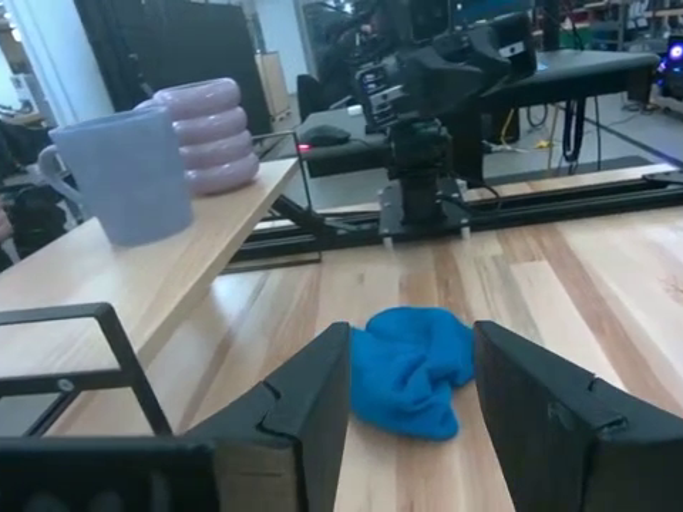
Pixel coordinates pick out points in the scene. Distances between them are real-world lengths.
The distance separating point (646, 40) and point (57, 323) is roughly 218.4 inches.
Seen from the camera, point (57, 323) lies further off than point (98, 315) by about 2.7 inches.
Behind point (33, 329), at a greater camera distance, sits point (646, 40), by 158.5 inches.
